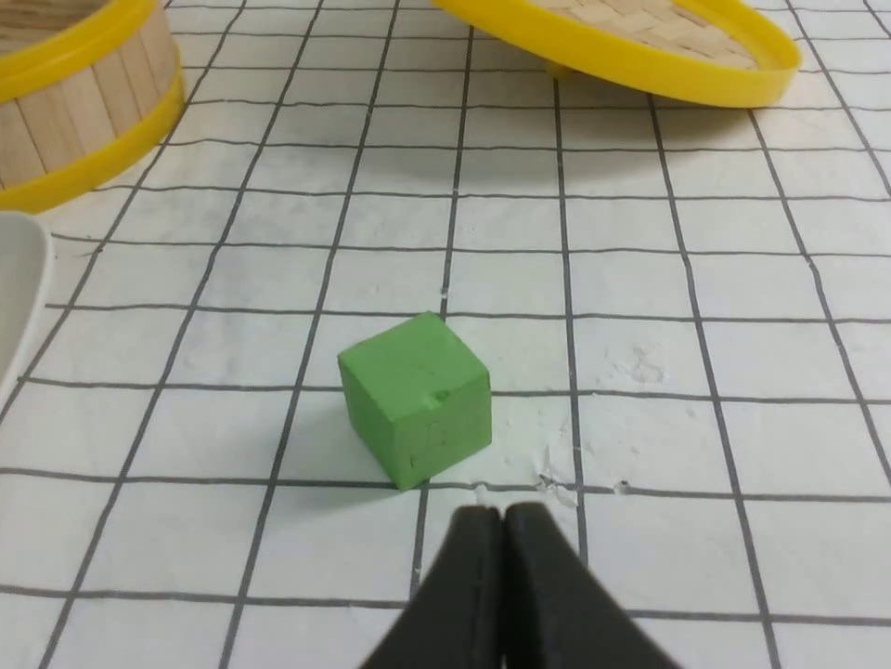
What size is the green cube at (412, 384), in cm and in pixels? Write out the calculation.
Physical span ≈ 4.8 cm
Endpoints: (382, 332), (457, 462)
Span in pixels = √((457 − 382)² + (462 − 332)²) = 150 px
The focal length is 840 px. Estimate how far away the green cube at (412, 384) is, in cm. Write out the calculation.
Distance = focal length × physical span / span in pixels = 840 × 4.8 / 150 = 26.9 cm
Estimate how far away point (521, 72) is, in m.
0.47
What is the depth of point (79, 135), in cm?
37.3
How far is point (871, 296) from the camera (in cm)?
32.9
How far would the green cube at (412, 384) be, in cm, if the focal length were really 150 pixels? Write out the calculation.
Distance = focal length × physical span / span in pixels = 150 × 4.8 / 150 = 4.8 cm
